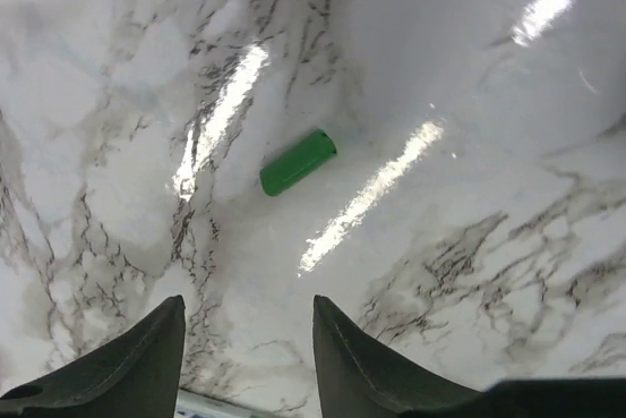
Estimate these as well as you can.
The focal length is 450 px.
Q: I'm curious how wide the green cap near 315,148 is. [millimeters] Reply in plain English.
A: The green cap near 315,148: about 12 millimetres.
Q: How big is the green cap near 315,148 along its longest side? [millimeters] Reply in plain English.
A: About 31 millimetres.
